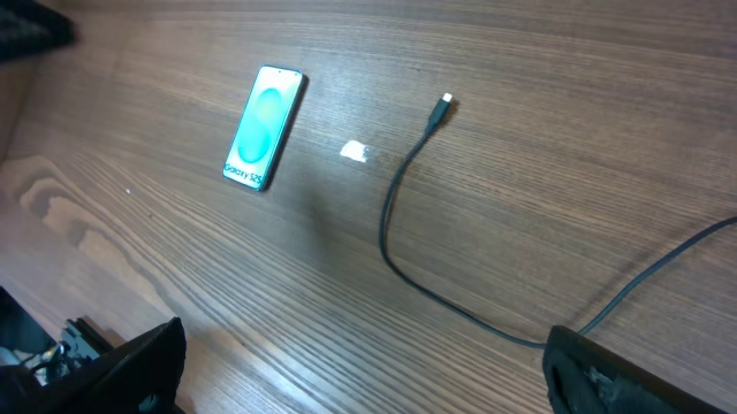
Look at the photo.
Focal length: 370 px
> Give me the depth of the spot at (565, 288). In inches, please.
11.5 inches.
> Estimate the camera's range to the spot at (143, 230). In inches, please.
20.0 inches.
> Next, the distance between the spot at (565, 288) and the spot at (487, 139). In inches, please.
5.5 inches.
> What's the z-distance of the spot at (487, 139) from the camera in inches?
13.1 inches.
